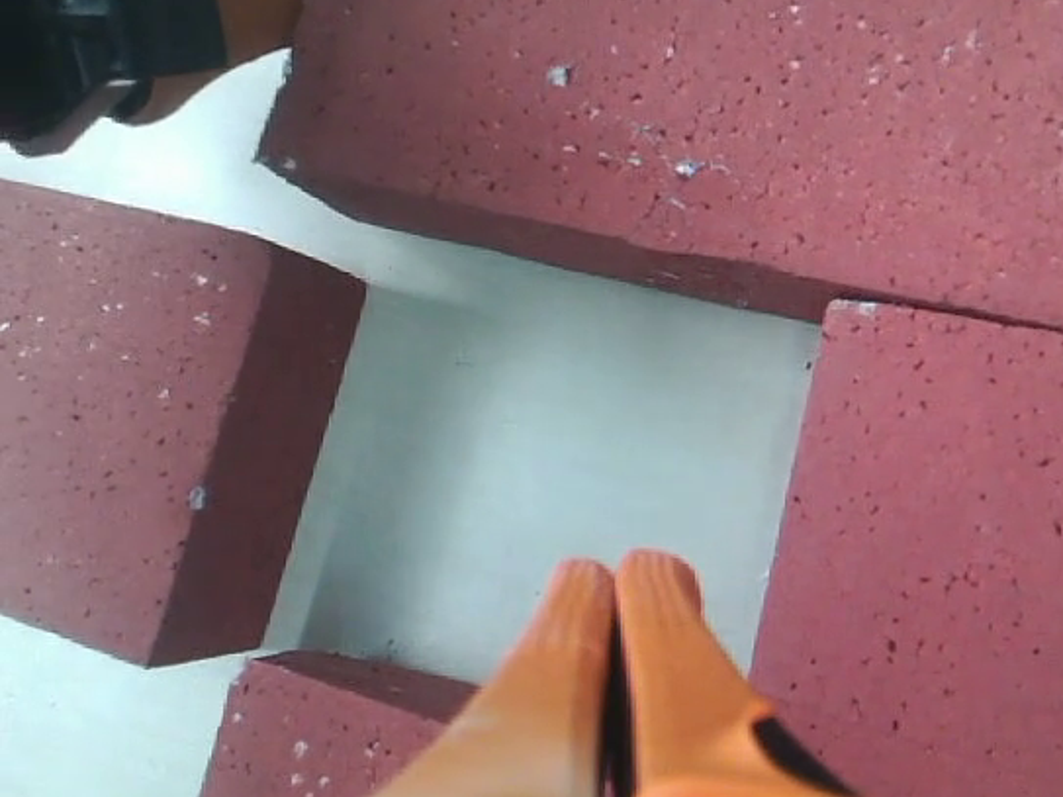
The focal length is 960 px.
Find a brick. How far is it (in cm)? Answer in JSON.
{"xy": [177, 349], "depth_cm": 27.2}
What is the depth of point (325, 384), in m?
0.30
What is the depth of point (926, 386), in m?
0.22
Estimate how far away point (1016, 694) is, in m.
0.20
